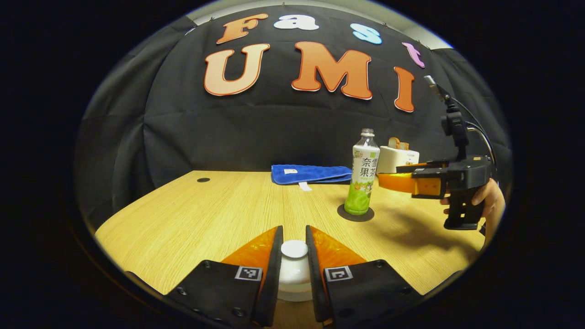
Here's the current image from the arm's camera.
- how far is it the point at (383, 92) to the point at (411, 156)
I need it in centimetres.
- 37.0 cm
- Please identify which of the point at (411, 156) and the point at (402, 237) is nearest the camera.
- The point at (402, 237)
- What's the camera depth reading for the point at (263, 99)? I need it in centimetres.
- 53.0 cm
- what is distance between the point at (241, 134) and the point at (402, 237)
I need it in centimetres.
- 66.2 cm
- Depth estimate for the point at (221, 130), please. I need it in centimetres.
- 56.1 cm
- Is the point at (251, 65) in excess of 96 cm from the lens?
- No
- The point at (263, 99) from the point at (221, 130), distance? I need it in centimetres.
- 23.2 cm
